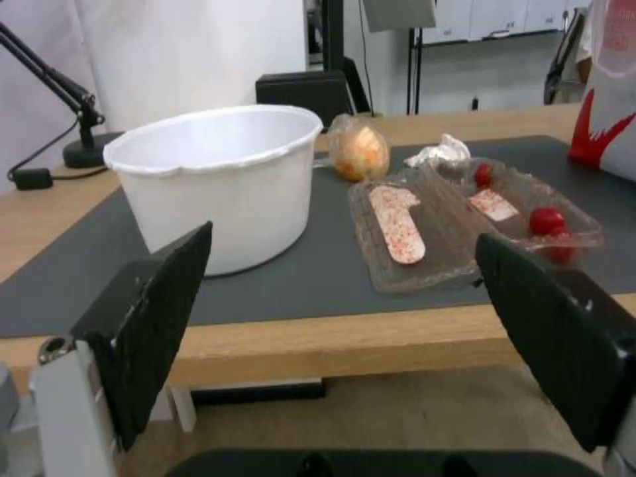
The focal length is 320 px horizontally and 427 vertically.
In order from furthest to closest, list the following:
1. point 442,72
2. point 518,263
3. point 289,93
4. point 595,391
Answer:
point 442,72 → point 289,93 → point 518,263 → point 595,391

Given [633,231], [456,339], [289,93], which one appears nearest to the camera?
[456,339]

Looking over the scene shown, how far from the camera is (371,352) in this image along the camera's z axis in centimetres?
24.6

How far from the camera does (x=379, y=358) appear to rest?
0.25 metres

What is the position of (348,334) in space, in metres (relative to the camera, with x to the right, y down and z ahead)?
(0.025, 0.056, 0.256)

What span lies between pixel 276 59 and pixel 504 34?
2.63 metres

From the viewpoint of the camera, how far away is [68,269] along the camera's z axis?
1.180 feet

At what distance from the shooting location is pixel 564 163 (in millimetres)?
504

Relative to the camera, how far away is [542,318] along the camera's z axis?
3.39 inches

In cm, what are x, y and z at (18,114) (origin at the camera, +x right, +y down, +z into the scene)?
(-70.6, -22.3, 75.5)

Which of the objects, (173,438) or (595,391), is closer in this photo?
(595,391)

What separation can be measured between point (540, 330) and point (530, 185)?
33.8 cm

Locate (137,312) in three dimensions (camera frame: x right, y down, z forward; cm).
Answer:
(-4.3, 1.3, 7.7)

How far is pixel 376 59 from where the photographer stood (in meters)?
2.68

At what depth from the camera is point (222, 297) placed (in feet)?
0.99

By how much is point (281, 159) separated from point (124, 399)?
239 mm

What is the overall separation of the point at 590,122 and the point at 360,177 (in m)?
0.34

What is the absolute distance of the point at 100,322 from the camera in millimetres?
72

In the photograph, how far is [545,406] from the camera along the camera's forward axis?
111.0 cm

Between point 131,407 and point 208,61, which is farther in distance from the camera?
point 208,61

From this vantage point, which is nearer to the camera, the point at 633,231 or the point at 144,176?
the point at 144,176

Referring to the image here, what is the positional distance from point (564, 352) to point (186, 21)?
86.9 centimetres

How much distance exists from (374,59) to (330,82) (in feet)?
7.30
